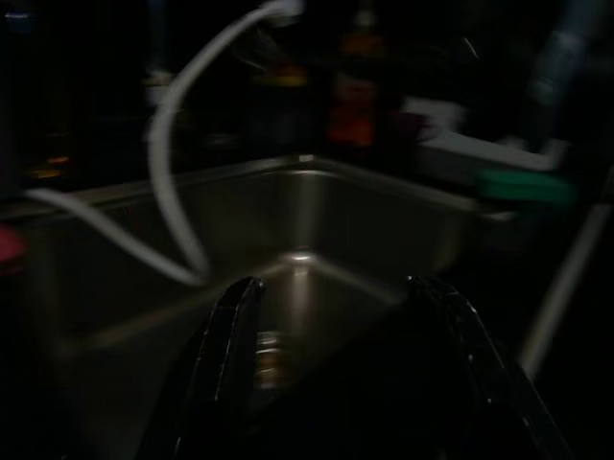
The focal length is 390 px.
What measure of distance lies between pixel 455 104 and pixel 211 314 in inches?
31.12

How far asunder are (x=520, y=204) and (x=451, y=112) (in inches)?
12.49

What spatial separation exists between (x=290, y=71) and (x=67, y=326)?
49.1 cm

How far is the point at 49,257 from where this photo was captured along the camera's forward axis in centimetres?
40.6

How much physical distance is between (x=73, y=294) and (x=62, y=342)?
0.190 feet

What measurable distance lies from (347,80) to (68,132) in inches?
17.62

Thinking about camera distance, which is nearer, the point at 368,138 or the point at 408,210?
the point at 408,210

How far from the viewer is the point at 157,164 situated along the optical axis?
38.2 centimetres

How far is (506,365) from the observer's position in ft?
0.236

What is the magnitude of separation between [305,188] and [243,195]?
4.55 inches

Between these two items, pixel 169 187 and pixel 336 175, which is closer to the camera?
pixel 169 187

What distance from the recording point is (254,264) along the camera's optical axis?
0.648 meters

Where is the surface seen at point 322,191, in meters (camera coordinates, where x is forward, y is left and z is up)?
(0.662, -0.020, 0.062)

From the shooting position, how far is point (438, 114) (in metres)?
0.783

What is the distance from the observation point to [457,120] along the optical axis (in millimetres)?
766

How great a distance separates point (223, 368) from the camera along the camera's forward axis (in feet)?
0.237

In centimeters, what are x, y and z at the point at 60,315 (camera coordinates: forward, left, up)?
(43.2, 28.0, -9.9)

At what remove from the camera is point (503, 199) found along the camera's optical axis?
1.742ft

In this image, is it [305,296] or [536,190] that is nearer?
[536,190]

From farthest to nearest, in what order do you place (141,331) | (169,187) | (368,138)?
(368,138), (141,331), (169,187)

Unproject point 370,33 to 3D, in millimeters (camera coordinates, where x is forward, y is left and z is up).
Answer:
(673, -104, 338)

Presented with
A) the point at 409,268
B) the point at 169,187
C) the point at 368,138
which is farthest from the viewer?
the point at 368,138

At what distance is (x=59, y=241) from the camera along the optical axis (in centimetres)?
41.2
